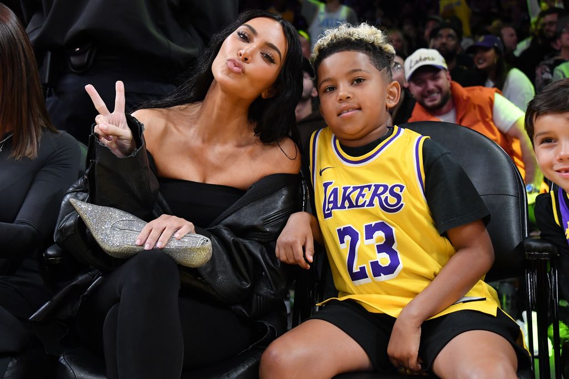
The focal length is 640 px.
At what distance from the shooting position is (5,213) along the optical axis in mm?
2027

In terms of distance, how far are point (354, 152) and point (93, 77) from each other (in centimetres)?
107

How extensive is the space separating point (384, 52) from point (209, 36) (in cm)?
82

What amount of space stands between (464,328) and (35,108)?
1528mm

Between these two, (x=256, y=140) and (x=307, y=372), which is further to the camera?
(x=256, y=140)

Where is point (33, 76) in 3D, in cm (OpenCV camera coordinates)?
(-84, -38, 214)

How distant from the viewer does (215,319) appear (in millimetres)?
1772

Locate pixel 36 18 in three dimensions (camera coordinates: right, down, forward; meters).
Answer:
(-0.99, -0.68, 2.55)

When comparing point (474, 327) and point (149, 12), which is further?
point (149, 12)

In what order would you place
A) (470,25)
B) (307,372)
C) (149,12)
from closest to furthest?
(307,372) → (149,12) → (470,25)

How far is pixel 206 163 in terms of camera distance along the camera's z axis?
81.0 inches

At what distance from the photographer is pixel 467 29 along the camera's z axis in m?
6.92

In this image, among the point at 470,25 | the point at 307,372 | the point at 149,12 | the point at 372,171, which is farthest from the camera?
the point at 470,25

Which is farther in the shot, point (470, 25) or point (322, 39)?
point (470, 25)

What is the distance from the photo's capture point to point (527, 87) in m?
4.51

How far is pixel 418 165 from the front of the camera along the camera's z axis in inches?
74.5

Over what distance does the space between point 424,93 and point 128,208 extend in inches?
97.4

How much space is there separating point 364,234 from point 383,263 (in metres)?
0.10

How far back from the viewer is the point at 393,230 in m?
1.86

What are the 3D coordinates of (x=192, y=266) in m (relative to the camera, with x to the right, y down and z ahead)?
(-0.24, 0.20, 1.64)

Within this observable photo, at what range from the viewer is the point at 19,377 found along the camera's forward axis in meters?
1.76

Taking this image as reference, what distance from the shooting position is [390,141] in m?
1.97

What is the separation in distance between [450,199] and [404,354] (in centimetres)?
45
